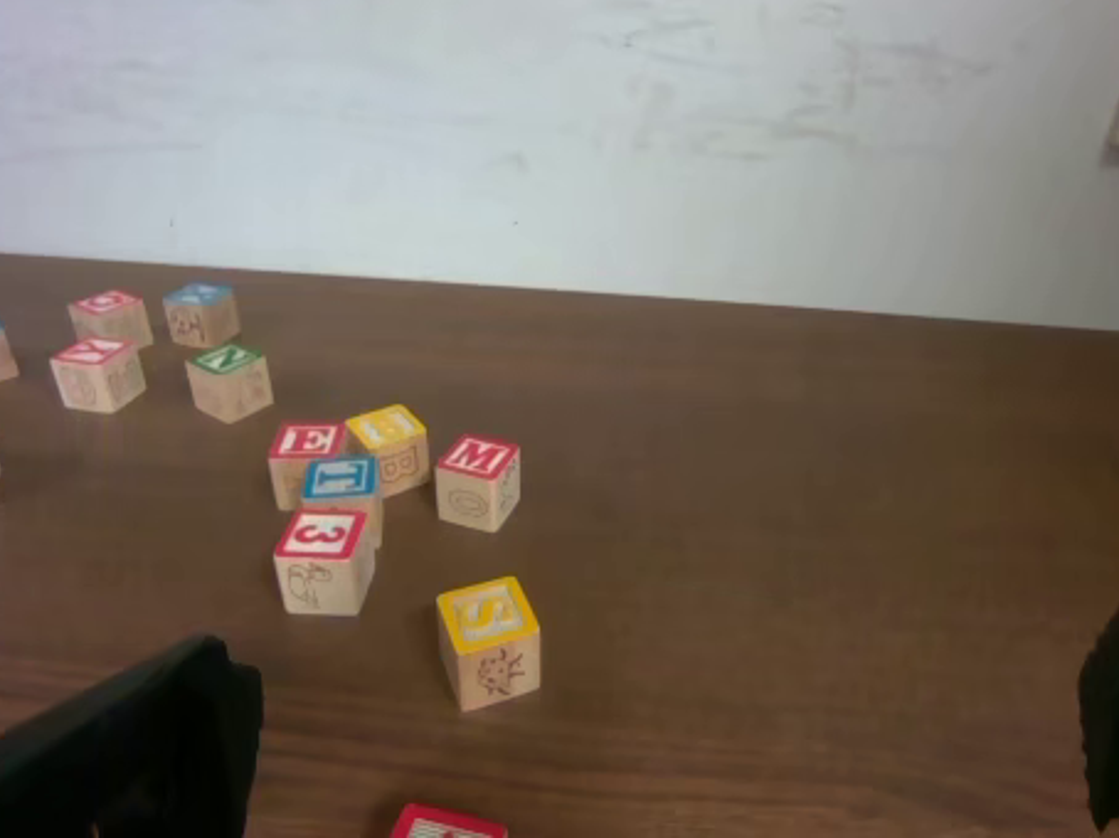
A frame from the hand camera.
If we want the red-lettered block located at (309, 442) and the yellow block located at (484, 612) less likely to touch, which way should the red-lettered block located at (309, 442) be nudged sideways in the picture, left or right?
left

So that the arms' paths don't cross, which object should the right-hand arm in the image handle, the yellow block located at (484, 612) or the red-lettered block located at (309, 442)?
the yellow block

